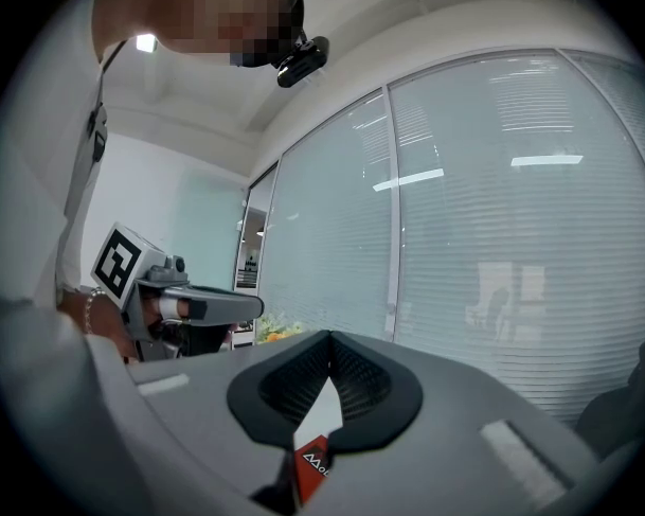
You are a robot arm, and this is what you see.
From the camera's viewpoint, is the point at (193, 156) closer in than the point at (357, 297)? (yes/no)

No

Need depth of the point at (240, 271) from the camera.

About 7.0 ft.

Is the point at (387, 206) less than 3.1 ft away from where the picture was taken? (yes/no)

Yes

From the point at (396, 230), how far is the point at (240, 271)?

7.1 ft or so.

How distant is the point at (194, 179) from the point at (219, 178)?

The distance is about 1.1 ft.

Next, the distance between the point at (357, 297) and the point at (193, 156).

8.4 ft or so.

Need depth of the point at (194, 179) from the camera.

It's roughly 5.3 ft from the lens.

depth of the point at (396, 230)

Approximately 1.8 ft.

